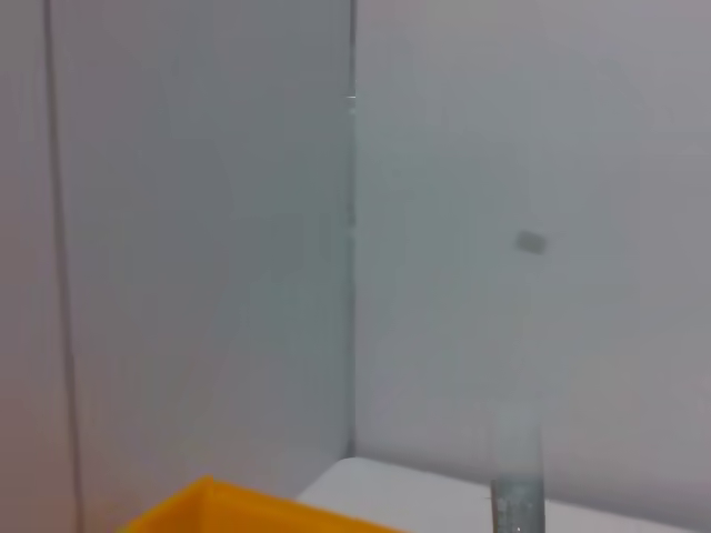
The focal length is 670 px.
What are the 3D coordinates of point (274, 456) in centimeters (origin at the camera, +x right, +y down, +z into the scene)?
(-7.0, 18.0, 65.3)

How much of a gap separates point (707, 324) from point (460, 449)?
0.29m

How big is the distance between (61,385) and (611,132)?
539mm

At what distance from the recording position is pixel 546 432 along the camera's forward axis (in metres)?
0.73

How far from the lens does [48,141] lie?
0.40 m

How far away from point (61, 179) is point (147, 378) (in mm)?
153

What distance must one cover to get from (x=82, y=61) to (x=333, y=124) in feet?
1.14

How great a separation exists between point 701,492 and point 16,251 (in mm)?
649

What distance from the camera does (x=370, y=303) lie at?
789mm

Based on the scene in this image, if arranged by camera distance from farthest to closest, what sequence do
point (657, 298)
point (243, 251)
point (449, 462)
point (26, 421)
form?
point (449, 462) > point (657, 298) > point (243, 251) > point (26, 421)

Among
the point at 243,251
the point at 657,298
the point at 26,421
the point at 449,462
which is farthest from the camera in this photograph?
the point at 449,462

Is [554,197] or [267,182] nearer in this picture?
[267,182]

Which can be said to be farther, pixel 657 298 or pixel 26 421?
pixel 657 298

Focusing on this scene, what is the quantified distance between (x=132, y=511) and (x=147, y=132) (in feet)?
0.86

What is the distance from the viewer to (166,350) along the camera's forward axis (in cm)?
49.7

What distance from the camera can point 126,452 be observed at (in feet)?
1.53

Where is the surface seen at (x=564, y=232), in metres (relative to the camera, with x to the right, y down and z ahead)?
(0.221, -0.038, 0.695)

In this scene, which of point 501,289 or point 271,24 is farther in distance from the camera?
point 501,289

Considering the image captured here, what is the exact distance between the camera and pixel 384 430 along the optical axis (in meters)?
0.80

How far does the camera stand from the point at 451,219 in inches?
29.08

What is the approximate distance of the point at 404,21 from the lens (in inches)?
28.75

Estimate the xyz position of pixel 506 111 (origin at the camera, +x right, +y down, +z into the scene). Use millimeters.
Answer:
(163, -164, 702)

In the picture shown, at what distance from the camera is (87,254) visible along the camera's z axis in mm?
425
